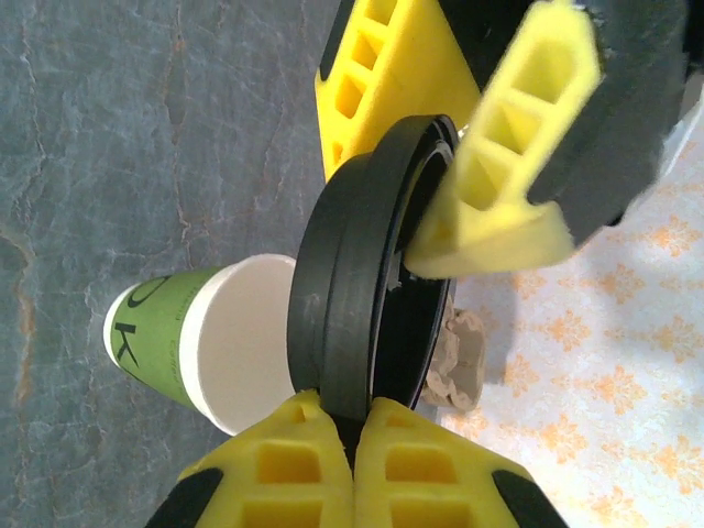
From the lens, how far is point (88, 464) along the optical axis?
0.240 meters

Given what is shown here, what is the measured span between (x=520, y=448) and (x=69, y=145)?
1.945 feet

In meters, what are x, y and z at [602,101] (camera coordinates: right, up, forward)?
(0.043, 0.028, 0.074)

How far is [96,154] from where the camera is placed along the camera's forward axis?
247 mm

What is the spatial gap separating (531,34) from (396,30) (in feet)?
0.112

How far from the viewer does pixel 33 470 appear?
0.219 m

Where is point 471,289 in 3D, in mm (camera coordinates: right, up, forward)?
(186, -48, 695)

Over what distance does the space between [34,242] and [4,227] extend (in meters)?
0.014

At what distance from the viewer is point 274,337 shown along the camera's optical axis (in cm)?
20.9

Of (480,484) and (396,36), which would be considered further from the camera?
(396,36)

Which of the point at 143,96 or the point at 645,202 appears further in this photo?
the point at 645,202

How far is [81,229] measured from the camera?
9.45 inches

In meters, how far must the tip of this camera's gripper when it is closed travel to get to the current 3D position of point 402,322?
0.059

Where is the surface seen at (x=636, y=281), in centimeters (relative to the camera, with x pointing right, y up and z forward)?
(37.8, -2.8, 57.6)

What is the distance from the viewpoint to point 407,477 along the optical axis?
0.236ft

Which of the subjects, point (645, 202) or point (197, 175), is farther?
point (645, 202)

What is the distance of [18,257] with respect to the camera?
0.707ft

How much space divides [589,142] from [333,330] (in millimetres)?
57

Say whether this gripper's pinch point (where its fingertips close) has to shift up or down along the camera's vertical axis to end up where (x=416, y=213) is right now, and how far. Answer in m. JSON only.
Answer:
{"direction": "up", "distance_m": 0.047}

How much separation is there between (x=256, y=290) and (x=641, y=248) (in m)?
0.587

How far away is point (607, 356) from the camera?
55.8cm

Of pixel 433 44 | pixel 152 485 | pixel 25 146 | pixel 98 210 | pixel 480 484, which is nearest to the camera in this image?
pixel 480 484

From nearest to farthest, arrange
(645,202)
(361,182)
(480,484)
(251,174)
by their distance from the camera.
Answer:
(480,484), (361,182), (251,174), (645,202)

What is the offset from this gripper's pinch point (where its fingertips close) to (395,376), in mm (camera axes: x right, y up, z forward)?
(13, -4, 51)

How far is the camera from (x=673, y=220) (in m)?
0.581

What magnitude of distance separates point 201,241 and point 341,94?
21.7 cm

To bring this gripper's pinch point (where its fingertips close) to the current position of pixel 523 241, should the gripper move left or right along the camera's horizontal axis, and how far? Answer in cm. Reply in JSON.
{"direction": "right", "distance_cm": 3.6}
